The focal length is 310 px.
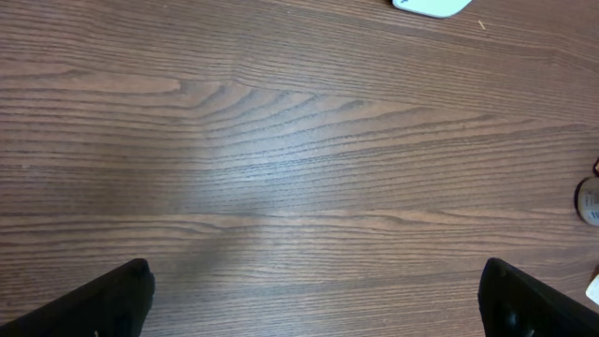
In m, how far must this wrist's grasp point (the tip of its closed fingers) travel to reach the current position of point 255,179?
0.205

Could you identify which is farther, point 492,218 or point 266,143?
point 492,218

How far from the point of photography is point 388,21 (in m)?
0.345

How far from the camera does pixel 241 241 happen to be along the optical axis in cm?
28.9

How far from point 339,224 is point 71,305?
27.0 centimetres

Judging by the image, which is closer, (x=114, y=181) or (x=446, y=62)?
(x=114, y=181)

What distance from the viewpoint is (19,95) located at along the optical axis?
0.798ft

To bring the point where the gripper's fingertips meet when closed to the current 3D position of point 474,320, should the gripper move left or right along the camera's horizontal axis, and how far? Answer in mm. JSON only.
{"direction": "right", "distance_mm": 48}

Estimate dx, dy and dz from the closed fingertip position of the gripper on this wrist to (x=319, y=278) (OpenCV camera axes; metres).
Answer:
(0.020, 0.077, 0.214)

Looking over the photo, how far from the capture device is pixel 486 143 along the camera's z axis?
0.379 metres

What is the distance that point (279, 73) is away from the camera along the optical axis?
0.306 m

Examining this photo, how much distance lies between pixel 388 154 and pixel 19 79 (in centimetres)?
34.4

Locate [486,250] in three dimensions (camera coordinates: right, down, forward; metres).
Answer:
(0.229, 0.100, 0.372)

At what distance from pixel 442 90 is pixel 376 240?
0.640 ft

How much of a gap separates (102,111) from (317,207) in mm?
214

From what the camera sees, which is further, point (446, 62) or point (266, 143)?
point (446, 62)

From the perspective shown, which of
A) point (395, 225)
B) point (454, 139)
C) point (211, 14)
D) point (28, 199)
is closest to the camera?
point (28, 199)

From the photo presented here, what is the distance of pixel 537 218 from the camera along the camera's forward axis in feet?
1.311

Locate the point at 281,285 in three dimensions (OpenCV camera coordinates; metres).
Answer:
(-0.019, 0.113, 0.298)

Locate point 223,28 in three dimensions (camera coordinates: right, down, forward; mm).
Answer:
(-74, -136, 292)

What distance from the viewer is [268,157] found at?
0.981 ft

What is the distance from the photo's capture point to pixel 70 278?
24.8 centimetres

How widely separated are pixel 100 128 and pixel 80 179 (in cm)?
4.5

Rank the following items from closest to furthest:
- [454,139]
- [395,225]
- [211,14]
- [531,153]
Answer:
[211,14]
[395,225]
[454,139]
[531,153]

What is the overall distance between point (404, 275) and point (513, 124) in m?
0.246

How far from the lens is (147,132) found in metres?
0.269

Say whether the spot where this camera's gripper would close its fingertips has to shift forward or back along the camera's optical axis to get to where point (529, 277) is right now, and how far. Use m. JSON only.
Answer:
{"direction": "back", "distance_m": 0.025}
